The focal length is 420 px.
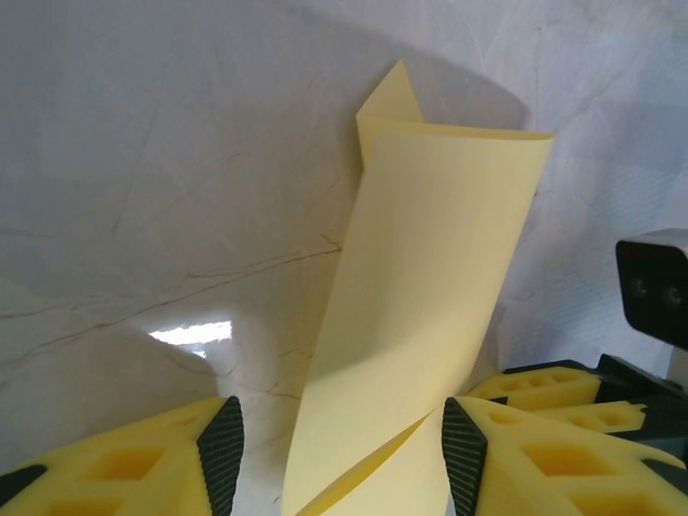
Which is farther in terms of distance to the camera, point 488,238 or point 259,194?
point 488,238

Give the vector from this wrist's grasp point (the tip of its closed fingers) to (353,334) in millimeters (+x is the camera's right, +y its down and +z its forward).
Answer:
(3, -15, 19)

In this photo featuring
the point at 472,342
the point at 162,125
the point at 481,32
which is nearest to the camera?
the point at 162,125

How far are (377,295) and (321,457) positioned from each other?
0.052 meters

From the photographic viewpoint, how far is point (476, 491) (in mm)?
72

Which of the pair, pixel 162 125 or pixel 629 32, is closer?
pixel 162 125

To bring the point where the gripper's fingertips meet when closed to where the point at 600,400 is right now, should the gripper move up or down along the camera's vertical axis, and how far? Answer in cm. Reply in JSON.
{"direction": "down", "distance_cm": 2.4}

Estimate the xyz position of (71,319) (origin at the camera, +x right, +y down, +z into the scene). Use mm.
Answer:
(-45, 10, 70)

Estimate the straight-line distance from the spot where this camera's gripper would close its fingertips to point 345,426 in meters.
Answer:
0.034

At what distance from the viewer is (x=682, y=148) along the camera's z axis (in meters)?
0.269

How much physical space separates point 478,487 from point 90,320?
7.2 centimetres

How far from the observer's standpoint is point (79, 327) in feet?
0.234

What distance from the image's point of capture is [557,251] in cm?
19.4

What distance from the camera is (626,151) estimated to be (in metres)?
0.207

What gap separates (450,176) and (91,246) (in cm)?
8.0

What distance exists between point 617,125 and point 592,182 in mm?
27

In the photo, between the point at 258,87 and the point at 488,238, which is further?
the point at 488,238

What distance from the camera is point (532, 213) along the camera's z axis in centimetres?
16.4

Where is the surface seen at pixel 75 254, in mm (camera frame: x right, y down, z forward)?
(-42, -1, 67)

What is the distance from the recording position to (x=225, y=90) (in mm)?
73

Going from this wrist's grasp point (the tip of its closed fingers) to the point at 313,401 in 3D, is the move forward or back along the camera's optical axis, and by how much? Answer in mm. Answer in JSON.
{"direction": "forward", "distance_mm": 20}

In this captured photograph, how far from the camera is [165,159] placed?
0.071 meters

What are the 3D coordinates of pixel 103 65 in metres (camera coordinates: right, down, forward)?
(-0.034, -0.028, 0.061)

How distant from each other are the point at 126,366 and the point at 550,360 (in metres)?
0.236

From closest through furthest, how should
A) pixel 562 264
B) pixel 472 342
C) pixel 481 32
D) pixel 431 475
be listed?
pixel 481 32, pixel 472 342, pixel 431 475, pixel 562 264

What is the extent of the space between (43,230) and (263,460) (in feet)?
0.266

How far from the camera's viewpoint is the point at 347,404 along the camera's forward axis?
12.0 centimetres
